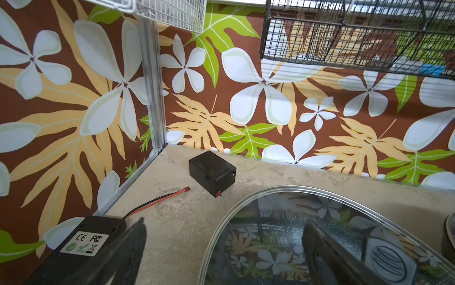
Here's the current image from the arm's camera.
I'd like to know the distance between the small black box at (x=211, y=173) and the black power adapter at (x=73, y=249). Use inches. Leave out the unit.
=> 9.6
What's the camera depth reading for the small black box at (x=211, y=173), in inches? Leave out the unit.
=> 14.3
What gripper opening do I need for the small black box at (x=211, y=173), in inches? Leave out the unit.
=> 4.4
